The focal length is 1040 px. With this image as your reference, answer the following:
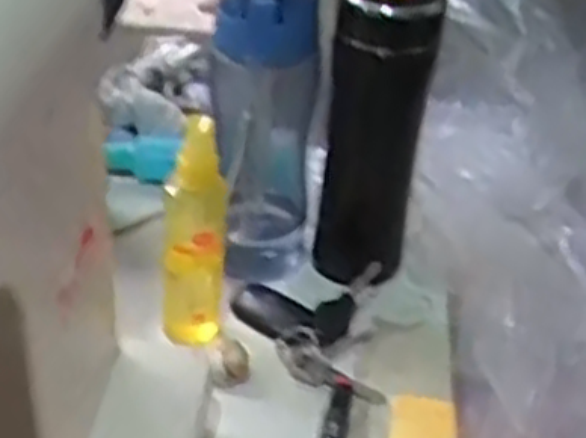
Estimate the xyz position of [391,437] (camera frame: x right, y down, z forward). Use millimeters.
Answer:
(59, 130, 617)

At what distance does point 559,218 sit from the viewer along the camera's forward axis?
0.729m

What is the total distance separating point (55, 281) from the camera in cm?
44.8

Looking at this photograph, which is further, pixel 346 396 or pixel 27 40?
pixel 346 396

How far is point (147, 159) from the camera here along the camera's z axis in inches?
32.26

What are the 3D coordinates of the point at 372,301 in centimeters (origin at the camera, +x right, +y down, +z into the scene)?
(5.5, 5.8, 73.1)

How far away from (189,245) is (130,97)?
25.2 centimetres

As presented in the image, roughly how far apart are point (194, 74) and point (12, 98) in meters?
0.467

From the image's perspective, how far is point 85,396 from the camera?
1.674 ft

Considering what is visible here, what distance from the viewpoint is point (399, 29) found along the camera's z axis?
0.644 metres

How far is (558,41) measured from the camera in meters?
0.760

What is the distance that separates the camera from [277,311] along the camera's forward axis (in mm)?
697

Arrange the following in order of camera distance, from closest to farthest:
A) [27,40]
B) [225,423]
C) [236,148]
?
[27,40] → [225,423] → [236,148]

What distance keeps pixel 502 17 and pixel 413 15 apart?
0.375 feet

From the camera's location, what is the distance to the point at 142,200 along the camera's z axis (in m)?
0.807

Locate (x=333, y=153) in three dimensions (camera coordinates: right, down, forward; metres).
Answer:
(0.027, -0.044, 0.707)

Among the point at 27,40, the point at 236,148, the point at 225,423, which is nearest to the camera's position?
the point at 27,40

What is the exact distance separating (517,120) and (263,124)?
0.570 feet

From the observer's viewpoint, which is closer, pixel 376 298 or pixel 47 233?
pixel 47 233

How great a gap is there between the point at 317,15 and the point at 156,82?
232mm

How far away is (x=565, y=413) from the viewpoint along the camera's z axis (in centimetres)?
62.2

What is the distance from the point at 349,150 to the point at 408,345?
0.442 ft

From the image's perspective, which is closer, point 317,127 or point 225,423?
point 225,423
